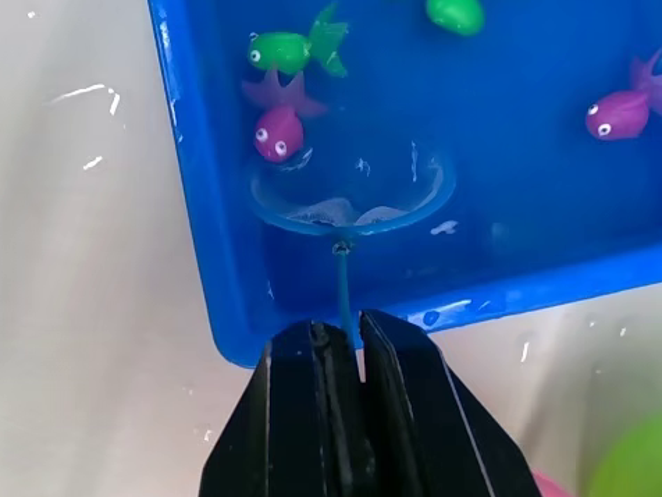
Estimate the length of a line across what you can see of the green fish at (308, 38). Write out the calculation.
Actual size ≈ 3.4 cm
Opposite edges: (255, 37), (343, 39)
Apparent size = √((343 - 255)² + (39 - 37)²) = 88 px
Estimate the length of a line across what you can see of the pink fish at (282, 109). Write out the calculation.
Actual size ≈ 3.0 cm
Opposite edges: (266, 74), (300, 148)
Apparent size = √((300 - 266)² + (148 - 74)²) = 81 px
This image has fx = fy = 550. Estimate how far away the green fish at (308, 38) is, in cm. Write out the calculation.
Depth = focal length × actual size / apparent size = 550 × 3.4 / 88 = 21.2 cm
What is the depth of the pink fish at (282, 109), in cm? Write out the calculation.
Depth = focal length × actual size / apparent size = 550 × 3.0 / 81 = 20.4 cm
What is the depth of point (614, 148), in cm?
20.6
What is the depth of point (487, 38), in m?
0.209
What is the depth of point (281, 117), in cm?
19.4
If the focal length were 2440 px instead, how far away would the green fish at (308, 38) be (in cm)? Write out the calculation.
Depth = focal length × actual size / apparent size = 2440 × 3.4 / 88 = 94.3 cm
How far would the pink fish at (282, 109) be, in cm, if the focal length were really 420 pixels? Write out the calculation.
Depth = focal length × actual size / apparent size = 420 × 3.0 / 81 = 15.6 cm
